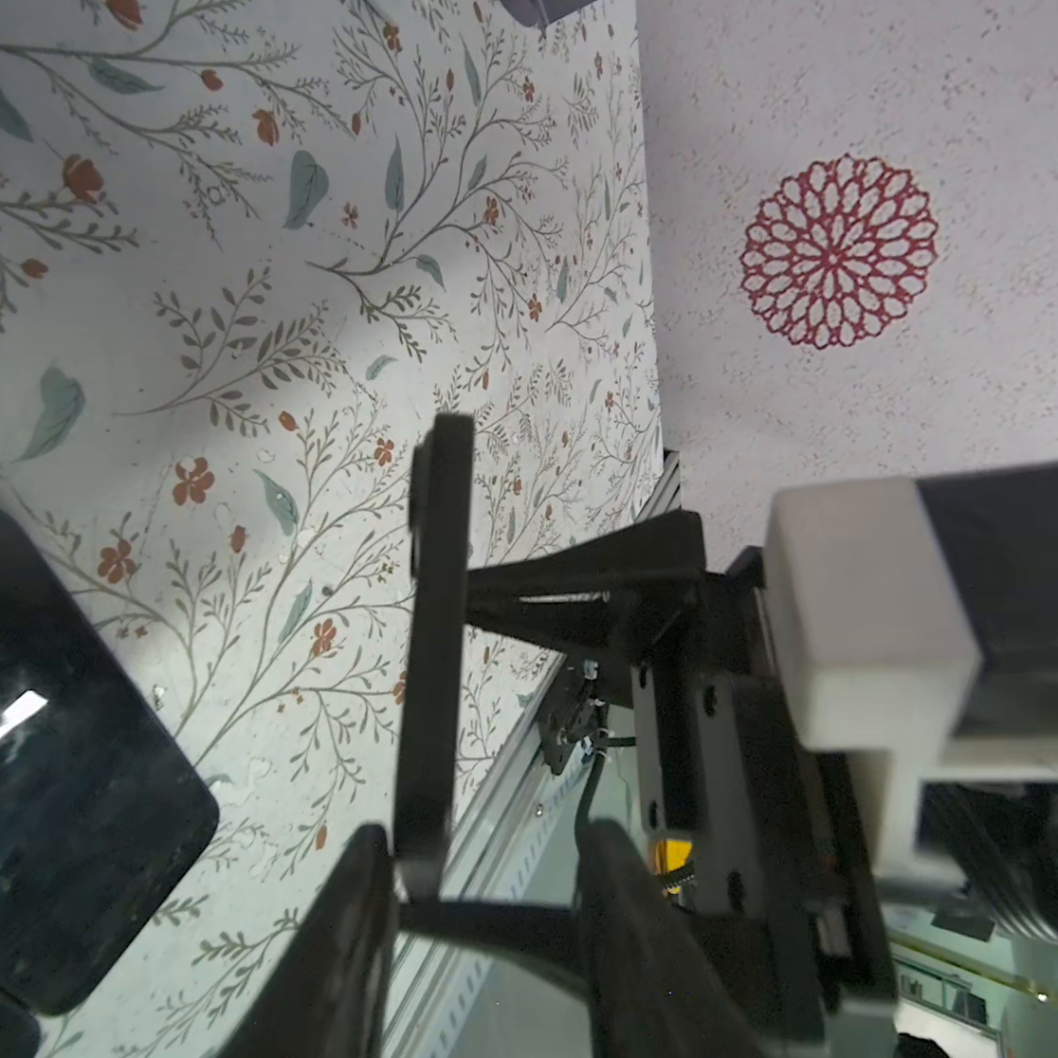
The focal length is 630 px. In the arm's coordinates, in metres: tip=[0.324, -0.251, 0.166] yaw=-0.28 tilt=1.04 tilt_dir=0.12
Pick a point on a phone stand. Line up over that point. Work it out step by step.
Phone stand: at (437, 621)
Where the gripper would land: (6, 648)
Error right in the image: about -0.006 m (measured in the arm's xy plane; from this camera angle, the point appears right of the landing spot)
Error up in the image: about 0.035 m
Image right, in the arm's axes = (cos(yaw), sin(yaw)) = (cos(-0.28), sin(-0.28)) = (0.961, -0.276)
Image up, in the arm's axes = (-sin(yaw), cos(yaw)) = (0.276, 0.961)
Move = error right * image right + error up * image up = -0.006 * (0.961, -0.276) + 0.035 * (0.276, 0.961) = (0.004, 0.035) m
Goal = tip + move = (0.324, -0.251) + (0.004, 0.035) = (0.328, -0.216) m
Distance to move = sqrt(0.004^2 + 0.035^2) = 0.035 m
Lined up before the move (within 0.02 m)? 0.035 >= 0.02, so no
